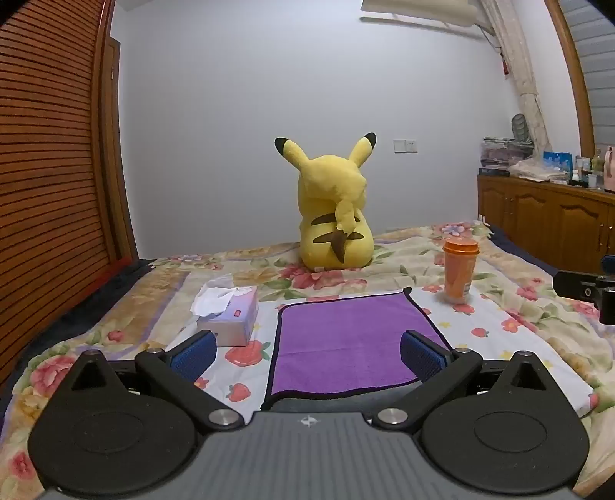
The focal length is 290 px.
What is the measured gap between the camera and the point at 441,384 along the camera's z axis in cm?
7.2

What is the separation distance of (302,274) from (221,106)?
1425 mm

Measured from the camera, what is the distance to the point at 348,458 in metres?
0.047

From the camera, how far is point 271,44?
4.841 feet

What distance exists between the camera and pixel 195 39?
1.402 metres

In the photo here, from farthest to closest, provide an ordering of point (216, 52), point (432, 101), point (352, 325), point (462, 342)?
point (432, 101)
point (216, 52)
point (352, 325)
point (462, 342)

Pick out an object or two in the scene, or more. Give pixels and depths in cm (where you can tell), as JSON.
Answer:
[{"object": "wooden cabinet", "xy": [546, 215], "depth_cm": 117.4}, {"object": "tissue box", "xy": [231, 312], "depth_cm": 50.1}, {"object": "slatted wardrobe", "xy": [50, 162]}, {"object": "orange lidded cup", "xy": [459, 269], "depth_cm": 54.4}, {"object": "purple towel", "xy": [346, 339], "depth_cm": 49.2}, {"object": "yellow plush toy", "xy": [334, 212], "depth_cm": 85.5}]

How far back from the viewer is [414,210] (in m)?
1.911

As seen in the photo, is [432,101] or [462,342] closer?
[462,342]

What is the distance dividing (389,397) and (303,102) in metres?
1.796

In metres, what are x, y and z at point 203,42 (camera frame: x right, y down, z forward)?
(-0.738, -1.539, 1.421)

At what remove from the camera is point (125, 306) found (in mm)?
645

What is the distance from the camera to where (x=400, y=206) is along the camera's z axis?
1895 mm

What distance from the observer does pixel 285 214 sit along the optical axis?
1.859m

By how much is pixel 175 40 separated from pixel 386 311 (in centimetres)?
219.1

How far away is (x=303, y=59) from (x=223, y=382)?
6.279 feet

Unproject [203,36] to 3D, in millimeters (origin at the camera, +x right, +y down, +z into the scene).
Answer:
(-749, -1593, 1402)

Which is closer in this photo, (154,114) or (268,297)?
(268,297)
